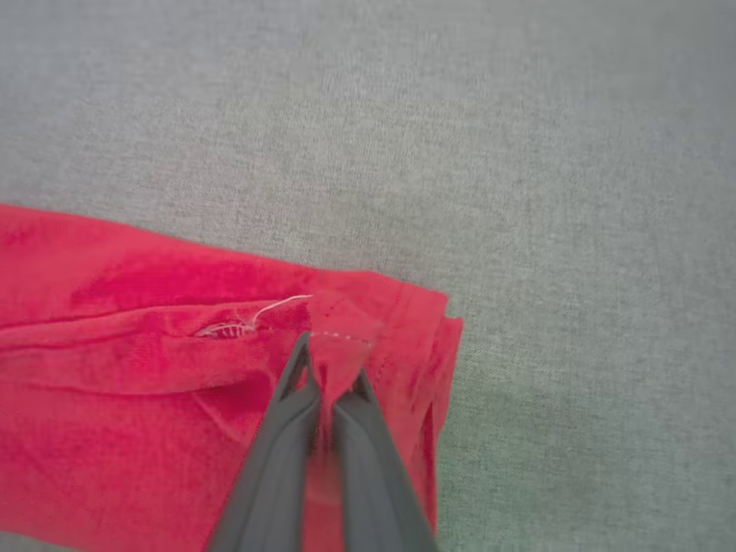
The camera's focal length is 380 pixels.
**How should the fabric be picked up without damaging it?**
Pinch a thick fold gently and lift slowly, taking care not to snag the loose thread.

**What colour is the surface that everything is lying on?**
The surface is grey.

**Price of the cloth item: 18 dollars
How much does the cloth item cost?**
The cloth item costs 18 dollars.

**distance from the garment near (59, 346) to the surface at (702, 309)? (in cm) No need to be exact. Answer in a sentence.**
The 3D distance between the garment near (59, 346) and the surface at (702, 309) comes to 27 cm.

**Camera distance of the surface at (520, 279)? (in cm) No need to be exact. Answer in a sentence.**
Seen from the camera, the surface at (520, 279) lies at a depth of 17 cm.

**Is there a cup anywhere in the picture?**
No, there isn't.

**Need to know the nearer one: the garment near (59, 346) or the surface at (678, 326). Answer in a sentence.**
Of the garment near (59, 346) and the surface at (678, 326), the shallower in depth is the garment near (59, 346).

